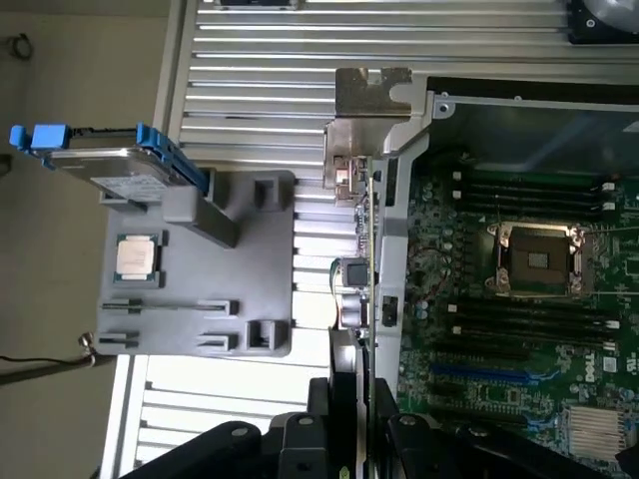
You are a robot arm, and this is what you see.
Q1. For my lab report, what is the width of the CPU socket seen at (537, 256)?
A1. 8.3 centimetres

